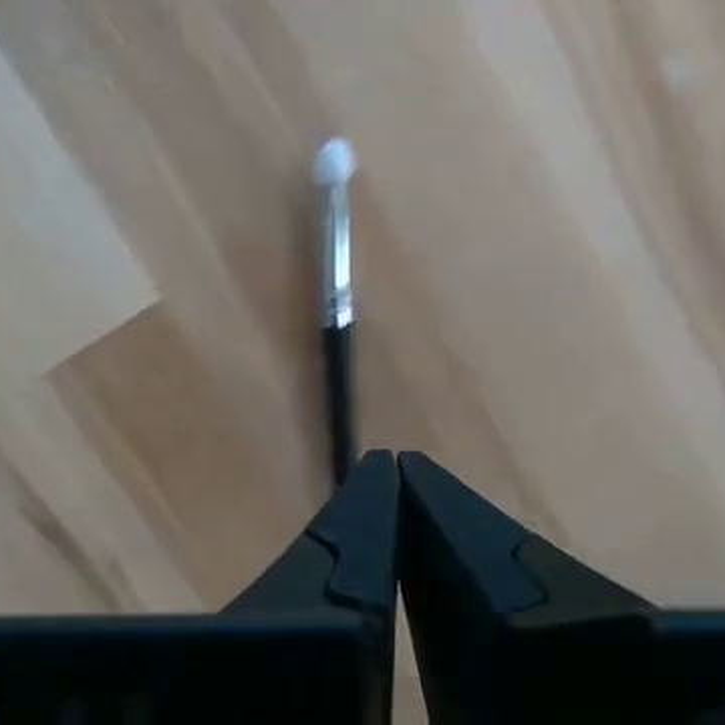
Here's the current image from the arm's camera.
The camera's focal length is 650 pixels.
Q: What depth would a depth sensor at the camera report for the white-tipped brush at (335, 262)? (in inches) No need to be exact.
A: 6 inches
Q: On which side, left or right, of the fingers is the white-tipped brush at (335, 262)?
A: left
